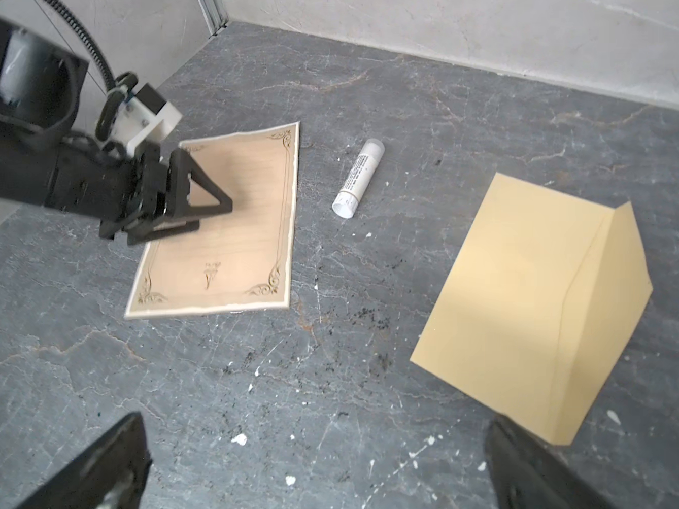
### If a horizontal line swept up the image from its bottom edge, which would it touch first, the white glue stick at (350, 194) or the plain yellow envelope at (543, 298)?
the plain yellow envelope

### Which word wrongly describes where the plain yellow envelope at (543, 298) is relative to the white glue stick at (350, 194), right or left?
left

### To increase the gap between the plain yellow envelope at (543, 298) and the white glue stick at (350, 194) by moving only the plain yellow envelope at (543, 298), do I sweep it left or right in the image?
right

